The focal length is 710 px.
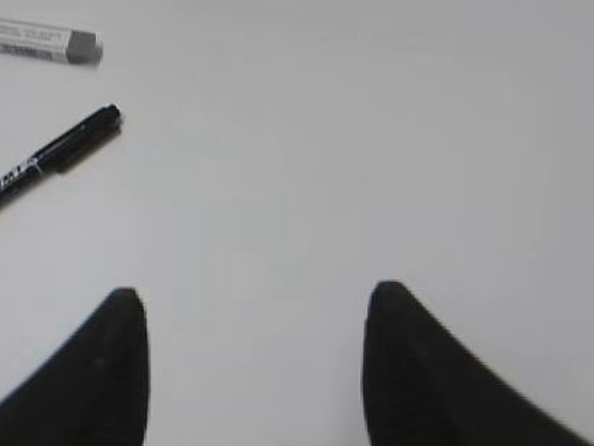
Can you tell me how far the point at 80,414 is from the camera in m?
0.08

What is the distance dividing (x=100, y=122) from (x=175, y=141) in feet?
0.12

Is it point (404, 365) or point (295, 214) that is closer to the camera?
point (404, 365)

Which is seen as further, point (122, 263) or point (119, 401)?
point (122, 263)

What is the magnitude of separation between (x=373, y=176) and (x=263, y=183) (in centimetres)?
5.6

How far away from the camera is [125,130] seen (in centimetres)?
36.2

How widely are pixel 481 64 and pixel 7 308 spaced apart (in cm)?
27.5

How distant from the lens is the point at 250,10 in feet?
1.30

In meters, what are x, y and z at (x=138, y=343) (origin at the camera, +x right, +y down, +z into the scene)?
(-0.024, 0.018, 0.107)

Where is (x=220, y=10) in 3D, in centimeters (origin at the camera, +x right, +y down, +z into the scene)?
(-4.3, -11.9, 39.3)

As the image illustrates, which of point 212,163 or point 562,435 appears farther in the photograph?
point 212,163

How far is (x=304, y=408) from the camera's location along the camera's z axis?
0.32m

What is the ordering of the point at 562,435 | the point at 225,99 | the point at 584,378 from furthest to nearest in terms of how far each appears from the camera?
the point at 225,99, the point at 584,378, the point at 562,435

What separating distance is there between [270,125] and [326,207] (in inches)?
2.09

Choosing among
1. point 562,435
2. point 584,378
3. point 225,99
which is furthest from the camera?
point 225,99

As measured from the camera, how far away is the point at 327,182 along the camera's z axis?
1.183ft

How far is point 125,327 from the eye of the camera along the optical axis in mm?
100

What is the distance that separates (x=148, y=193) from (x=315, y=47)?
0.408ft

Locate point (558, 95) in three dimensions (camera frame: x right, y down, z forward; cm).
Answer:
(14.1, -6.9, 39.1)

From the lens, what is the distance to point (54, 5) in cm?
38.5

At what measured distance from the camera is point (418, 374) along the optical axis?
92 millimetres

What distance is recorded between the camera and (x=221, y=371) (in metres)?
0.32
